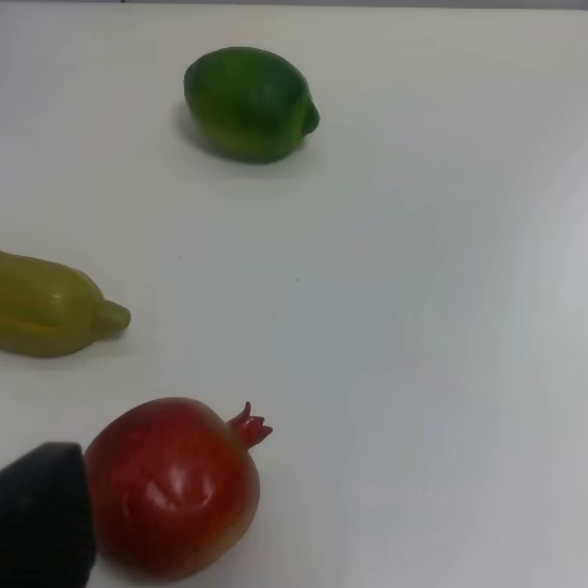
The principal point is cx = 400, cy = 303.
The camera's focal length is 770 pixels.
1. Using the camera axes x right, y down, z forward, what are the x, y, z coordinates of the corn cob in millimetres?
(-188, 0, 411)
2. What are the components, in millimetres, of the vector that starts at the fingertips and ends at the pomegranate? Use camera axes x right, y down, z forward.
(-93, 43, 187)
3. Compute the offset of the lime from the fingertips (where they meet when closed) in the camera frame, x right, y down, z forward, in millimetres.
(-97, -155, 367)
